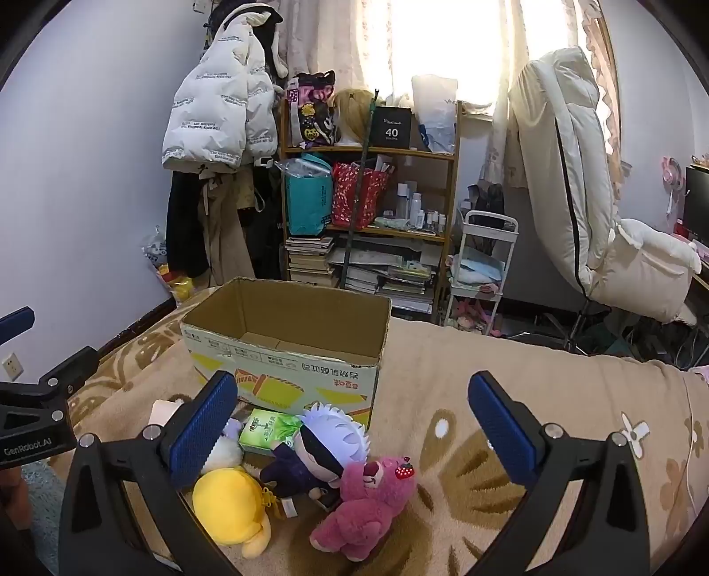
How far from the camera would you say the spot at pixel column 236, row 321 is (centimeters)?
41.6 centimeters

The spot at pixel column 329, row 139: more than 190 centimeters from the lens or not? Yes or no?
no

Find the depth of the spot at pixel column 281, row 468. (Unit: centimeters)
21.5 centimeters

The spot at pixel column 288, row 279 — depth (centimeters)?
123.2 centimeters

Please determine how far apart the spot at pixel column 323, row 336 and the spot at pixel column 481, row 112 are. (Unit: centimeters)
110.9 centimeters

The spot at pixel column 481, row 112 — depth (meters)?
0.868 meters

